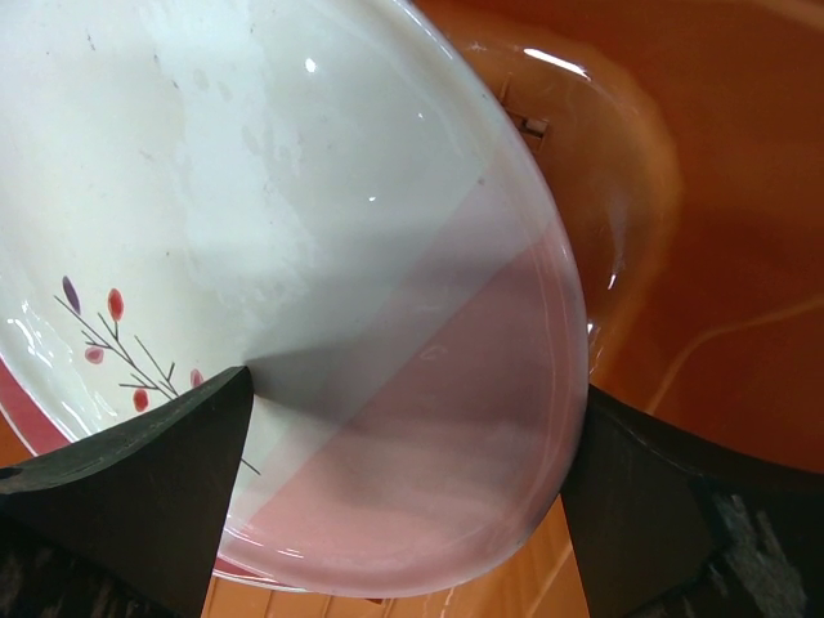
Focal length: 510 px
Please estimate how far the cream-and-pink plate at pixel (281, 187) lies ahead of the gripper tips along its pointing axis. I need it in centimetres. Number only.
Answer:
1.8
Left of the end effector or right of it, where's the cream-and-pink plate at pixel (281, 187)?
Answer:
left
